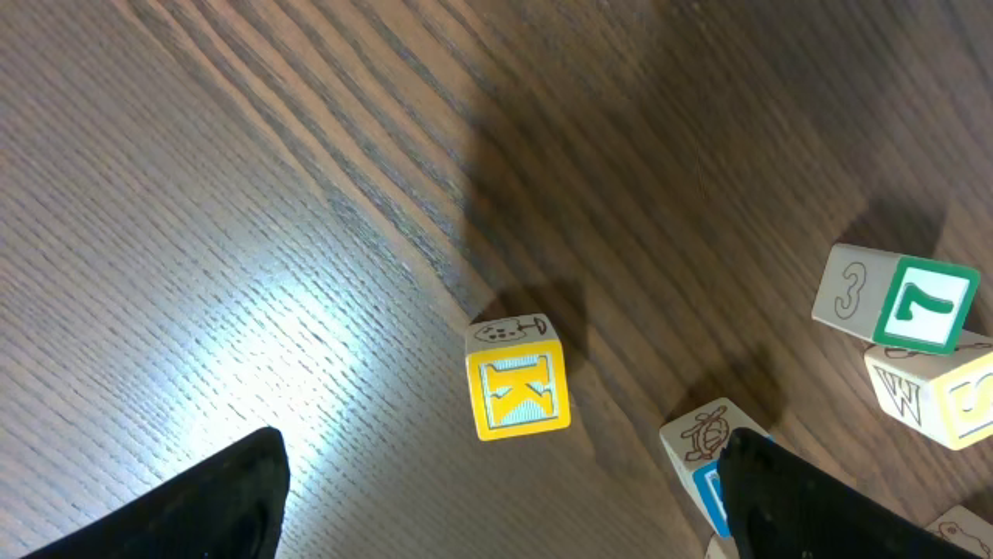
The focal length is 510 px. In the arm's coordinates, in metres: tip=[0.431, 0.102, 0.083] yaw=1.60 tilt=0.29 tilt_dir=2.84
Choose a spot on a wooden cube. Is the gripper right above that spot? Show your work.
Wooden cube: at (515, 362)
Going straight down, the gripper lands at: (478, 356)
Gap right in the image ≈ 0.012 m
Gap up in the image ≈ -0.001 m
Image right, in the arm's axes = (cos(yaw), sin(yaw)) = (cos(1.60), sin(1.60)) = (-0.029, 1.000)
Image up, in the arm's axes = (-sin(yaw), cos(yaw)) = (-1.000, -0.029)
Move = gap right × image right + gap up × image up = 0.012 × (-0.029, 1.000) + (-0.001) × (-1.000, -0.029) = (0.001, 0.012) m
Target = tip + move = (0.431, 0.102) + (0.001, 0.012) = (0.432, 0.114) m
Distance to move = √(0.001² + 0.012²) = 0.012 m
Lined up (within 0.02 m)? 0.012 < 0.02, so yes
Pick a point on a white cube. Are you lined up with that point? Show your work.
White cube: at (694, 435)
Going straight down, the gripper lands at: (478, 356)
Gap right in the image ≈ 0.080 m
Gap up in the image ≈ -0.037 m
Image right, in the arm's axes = (cos(yaw), sin(yaw)) = (cos(1.60), sin(1.60)) = (-0.029, 1.000)
Image up, in the arm's axes = (-sin(yaw), cos(yaw)) = (-1.000, -0.029)
Move = gap right × image right + gap up × image up = 0.080 × (-0.029, 1.000) + (-0.037) × (-1.000, -0.029) = (0.035, 0.081) m
Target = tip + move = (0.431, 0.102) + (0.035, 0.081) = (0.466, 0.183) m
Distance to move = √(0.035² + 0.081²) = 0.088 m
Lined up (within 0.02 m)? 0.088 ≥ 0.02, so no
